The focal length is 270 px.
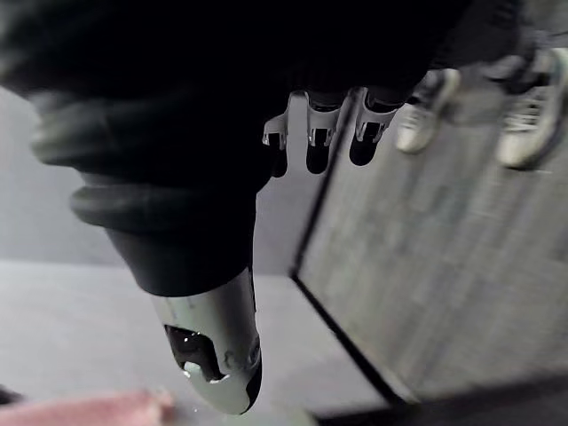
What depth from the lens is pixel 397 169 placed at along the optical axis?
35.08 inches

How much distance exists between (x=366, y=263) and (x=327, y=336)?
0.312 m

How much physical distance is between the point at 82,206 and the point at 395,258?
920mm

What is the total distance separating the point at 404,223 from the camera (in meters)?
0.844

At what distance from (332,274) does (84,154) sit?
3.832 ft

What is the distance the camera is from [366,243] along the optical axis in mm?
986

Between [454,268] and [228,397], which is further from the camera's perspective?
[454,268]

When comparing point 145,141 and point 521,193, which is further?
point 521,193

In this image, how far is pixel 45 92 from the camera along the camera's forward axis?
0.043 m

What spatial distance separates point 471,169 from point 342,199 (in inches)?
20.50

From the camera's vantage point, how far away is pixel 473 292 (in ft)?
2.132

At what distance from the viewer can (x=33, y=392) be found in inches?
24.07

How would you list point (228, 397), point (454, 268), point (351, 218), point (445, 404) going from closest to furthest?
point (228, 397) < point (445, 404) < point (454, 268) < point (351, 218)

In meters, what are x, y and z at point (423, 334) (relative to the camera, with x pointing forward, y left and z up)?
(0.756, -0.408, -0.311)

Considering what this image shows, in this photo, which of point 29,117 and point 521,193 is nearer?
point 521,193

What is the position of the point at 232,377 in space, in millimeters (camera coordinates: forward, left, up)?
(88, 15, -51)

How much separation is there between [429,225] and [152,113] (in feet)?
2.796

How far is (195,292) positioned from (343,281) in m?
1.082

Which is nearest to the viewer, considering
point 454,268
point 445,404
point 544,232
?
point 445,404

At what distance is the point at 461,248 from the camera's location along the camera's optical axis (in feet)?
2.234

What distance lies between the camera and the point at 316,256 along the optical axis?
1.287m

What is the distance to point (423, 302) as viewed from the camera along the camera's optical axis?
764 mm

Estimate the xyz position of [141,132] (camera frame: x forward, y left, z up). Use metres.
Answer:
(0.045, 0.023, 0.015)
